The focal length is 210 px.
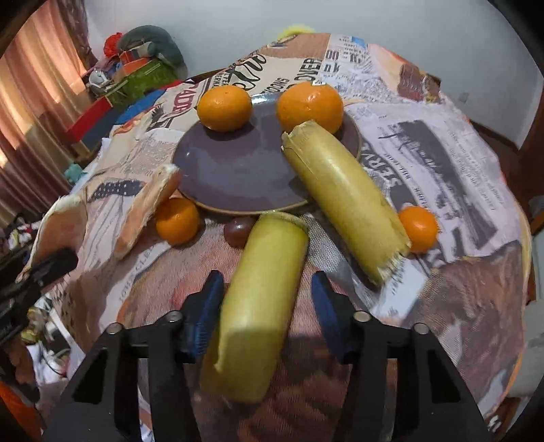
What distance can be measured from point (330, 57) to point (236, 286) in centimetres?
51.2

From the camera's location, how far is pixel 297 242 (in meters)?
0.121

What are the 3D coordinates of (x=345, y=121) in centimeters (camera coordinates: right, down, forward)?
(8.4, -10.9, 19.2)

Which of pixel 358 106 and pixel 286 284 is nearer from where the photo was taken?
pixel 286 284

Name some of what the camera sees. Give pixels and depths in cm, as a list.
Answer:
- brown plate [235,173]: 19.1 cm
- dark grape [238,229]: 14.1 cm

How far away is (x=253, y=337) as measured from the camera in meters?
0.089

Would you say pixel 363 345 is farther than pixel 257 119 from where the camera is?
No

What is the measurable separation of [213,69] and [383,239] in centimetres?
173.2

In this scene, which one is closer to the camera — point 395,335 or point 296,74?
point 395,335

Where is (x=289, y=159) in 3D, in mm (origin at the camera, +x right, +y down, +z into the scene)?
(16, -44, 136)

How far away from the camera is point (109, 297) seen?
13.7 centimetres

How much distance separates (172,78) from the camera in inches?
49.09

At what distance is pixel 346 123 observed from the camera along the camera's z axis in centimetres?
19.0

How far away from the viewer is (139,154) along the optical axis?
241mm

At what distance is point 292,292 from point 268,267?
0.065 feet

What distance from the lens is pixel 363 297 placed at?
0.372 feet

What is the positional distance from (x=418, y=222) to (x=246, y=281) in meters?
0.110

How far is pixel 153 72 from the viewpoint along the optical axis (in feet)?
3.499
